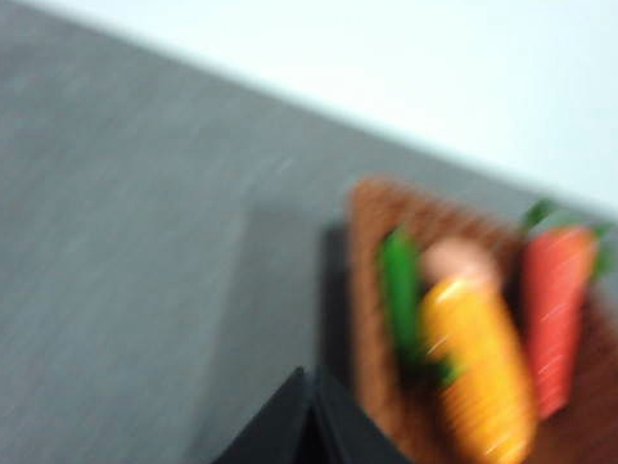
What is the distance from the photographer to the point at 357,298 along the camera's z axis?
1.046 feet

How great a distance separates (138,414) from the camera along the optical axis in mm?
280

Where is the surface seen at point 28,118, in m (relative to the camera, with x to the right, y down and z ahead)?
(-0.228, -0.092, 0.480)

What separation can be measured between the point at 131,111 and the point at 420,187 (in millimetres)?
323

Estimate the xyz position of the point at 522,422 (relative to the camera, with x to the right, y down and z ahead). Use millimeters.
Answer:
(110, 98, 300)

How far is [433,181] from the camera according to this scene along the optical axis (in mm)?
699

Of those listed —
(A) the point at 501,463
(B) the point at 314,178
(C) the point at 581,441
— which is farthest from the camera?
(B) the point at 314,178

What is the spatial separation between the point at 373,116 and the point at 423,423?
510 millimetres

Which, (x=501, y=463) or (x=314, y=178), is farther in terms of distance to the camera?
(x=314, y=178)

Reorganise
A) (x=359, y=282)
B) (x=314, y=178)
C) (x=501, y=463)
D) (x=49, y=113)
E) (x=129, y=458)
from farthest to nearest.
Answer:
(x=314, y=178)
(x=49, y=113)
(x=359, y=282)
(x=501, y=463)
(x=129, y=458)

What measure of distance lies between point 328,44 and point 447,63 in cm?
15.2

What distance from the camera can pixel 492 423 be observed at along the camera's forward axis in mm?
294

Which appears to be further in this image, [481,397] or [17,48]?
[17,48]

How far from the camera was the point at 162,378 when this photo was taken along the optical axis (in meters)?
0.304

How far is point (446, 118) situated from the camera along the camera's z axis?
770 millimetres

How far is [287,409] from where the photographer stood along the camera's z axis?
0.327ft

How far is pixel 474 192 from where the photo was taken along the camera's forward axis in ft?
2.361

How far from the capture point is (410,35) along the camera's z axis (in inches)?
28.25

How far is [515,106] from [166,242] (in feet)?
1.776

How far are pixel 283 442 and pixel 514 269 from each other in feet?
1.363

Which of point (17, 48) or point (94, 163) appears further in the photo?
point (17, 48)

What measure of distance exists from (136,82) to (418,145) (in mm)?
369

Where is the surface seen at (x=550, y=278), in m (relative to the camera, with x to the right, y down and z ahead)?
(0.173, 0.033, 0.418)
